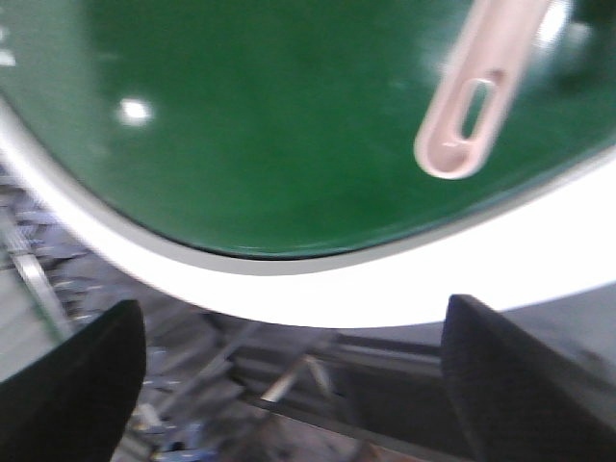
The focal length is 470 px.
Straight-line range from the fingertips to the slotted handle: 16 centimeters.
